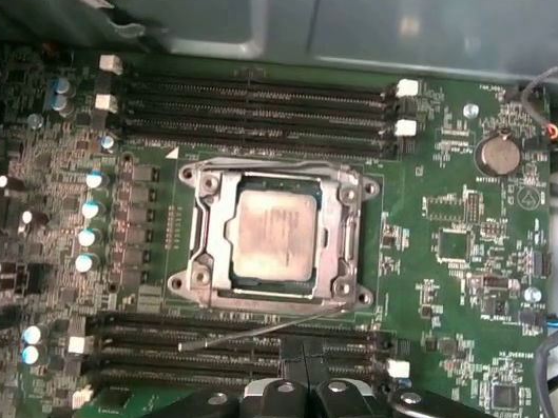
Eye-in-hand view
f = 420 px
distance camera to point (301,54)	21.1 centimetres
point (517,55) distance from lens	19.6 centimetres
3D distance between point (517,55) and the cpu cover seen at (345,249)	12.3 centimetres
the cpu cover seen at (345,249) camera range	20.8 centimetres
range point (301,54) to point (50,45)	12.5 centimetres
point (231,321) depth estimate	20.8 centimetres
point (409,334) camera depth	21.2 centimetres
